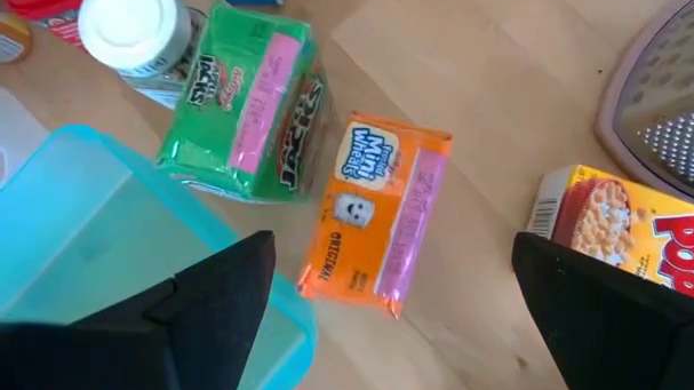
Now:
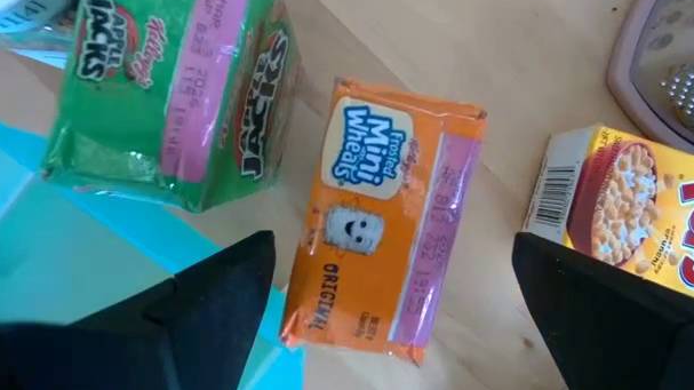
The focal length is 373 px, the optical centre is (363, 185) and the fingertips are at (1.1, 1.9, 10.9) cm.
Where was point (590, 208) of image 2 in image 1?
[569, 233]
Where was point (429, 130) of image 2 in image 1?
[409, 146]
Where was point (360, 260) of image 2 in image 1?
[357, 231]
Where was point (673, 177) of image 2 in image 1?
[646, 211]
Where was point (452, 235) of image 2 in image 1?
[423, 220]
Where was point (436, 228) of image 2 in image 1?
[411, 213]
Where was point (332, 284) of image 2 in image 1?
[335, 247]
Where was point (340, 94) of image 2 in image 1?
[350, 119]
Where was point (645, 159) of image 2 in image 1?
[619, 194]
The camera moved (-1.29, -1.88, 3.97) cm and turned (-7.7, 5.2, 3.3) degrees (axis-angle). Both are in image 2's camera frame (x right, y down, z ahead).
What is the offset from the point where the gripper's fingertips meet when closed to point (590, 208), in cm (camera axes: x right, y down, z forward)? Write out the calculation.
In image 1: (569, 233)
Lens distortion: small
Without the rotation = (569, 233) rotated by (7.7, -5.2, -3.3) degrees = (527, 171)
Disparity in x = 527 - 590 = -63 px
Pixels from centre = 527 - 363 = 164 px
Depth = (focal length × move right - pixels from centre × move ahead) / disparity = (373 × (-1.29) - 164 × 3.97) / (-63) = (-481.17 - 651.08) / (-63) = -1132.25 / (-63) = 18.0 cm
Right of the camera = (x - centre x) × depth / focal length = (590 - 363) × 18.0 / 373 = 11.0 cm
Down from the camera = (y - centre y) × depth / focal length = (208 - 185) × 18.0 / 373 = 1.1 cm
Offset = (right, down, depth) - fingertips = (11.0, 1.1, 18.0) - (1.1, 1.9, 10.9) = (9.9, -0.8, 7.1) cm
If I closed now, would that point be between the fingertips? no
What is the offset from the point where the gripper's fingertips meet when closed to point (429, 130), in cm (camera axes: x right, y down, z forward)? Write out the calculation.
In image 1: (409, 146)
Lens distortion: small
Without the rotation = (409, 146) rotated by (7.7, -5.2, -3.3) degrees = (372, 93)
Disparity in x = 372 - 429 = -57 px
Pixels from centre = 372 - 363 = 9 px
Depth = (focal length × move right - pixels from centre × move ahead) / disparity = (373 × (-1.29) - 9 × 3.97) / (-57) = (-481.17 - 35.73) / (-57) = -516.9 / (-57) = 9.1 cm
Right of the camera = (x - centre x) × depth / focal length = (429 - 363) × 9.1 / 373 = 1.6 cm
Down from the camera = (y - centre y) × depth / focal length = (130 - 185) × 9.1 / 373 = -1.3 cm
Offset = (right, down, depth) - fingertips = (1.6, -1.3, 9.1) - (1.1, 1.9, 10.9) = (0.5, -3.2, -1.8) cm
If I closed now, would that point be between the fingertips? no
